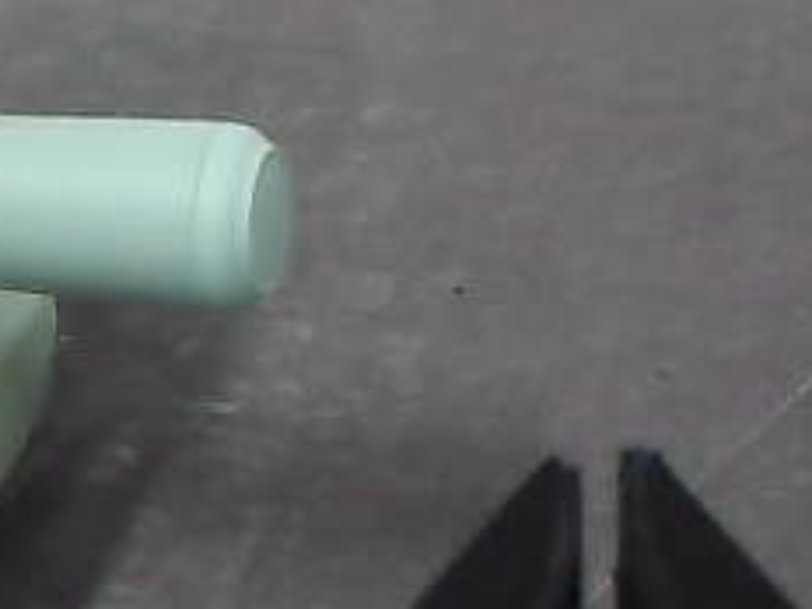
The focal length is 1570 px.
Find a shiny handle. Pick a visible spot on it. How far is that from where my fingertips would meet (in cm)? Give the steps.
Where the fingertips would meet: at (603, 510), depth ~ 12.3 cm
Shiny handle: at (131, 208), depth ~ 24.9 cm
Forward = object depth - fingertip depth = 24.9 - 12.3 = 12.6 cm
Right of the fingertips ~ -7.3 cm
Down from the fingertips ~ -1.7 cm
Distance = sqrt(forward**2 + right**2 + down**2) = sqrt(12.6**2 + (-7.3)**2 + (-1.7)**2) = 14.7 cm
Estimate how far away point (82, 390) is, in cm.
40.1
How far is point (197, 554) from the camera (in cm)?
34.7
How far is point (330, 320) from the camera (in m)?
0.435
